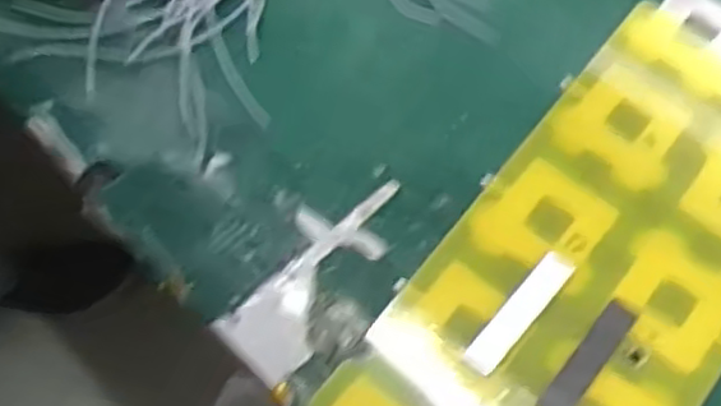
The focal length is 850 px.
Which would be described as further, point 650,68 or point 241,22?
point 241,22

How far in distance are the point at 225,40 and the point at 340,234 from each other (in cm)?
16.8

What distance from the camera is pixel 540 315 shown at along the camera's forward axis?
1.232 ft

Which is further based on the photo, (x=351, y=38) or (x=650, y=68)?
(x=351, y=38)

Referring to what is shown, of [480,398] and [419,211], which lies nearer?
[480,398]

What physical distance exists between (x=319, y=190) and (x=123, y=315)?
2.595 ft

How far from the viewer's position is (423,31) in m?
0.604

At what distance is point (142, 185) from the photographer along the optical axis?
0.569m

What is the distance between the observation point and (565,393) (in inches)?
14.10

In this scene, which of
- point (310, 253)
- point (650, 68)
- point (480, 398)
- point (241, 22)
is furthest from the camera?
point (241, 22)

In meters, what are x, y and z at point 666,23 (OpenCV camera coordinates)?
(0.162, -0.095, 0.440)

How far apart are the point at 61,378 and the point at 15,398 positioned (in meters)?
0.064

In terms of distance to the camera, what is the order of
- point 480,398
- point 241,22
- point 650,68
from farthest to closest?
point 241,22 → point 650,68 → point 480,398

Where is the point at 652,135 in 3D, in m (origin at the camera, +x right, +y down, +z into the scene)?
(0.146, -0.034, 0.412)

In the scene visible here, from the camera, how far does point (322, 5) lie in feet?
2.046

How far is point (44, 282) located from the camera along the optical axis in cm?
121.2

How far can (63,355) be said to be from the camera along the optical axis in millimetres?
1279

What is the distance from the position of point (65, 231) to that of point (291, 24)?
2.241 feet

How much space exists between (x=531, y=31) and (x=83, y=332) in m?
0.880

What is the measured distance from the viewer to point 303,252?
0.552 meters

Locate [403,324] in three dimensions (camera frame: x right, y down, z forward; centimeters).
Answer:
(2.0, 5.5, 38.0)

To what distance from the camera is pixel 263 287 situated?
543mm

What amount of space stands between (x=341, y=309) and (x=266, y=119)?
141 mm
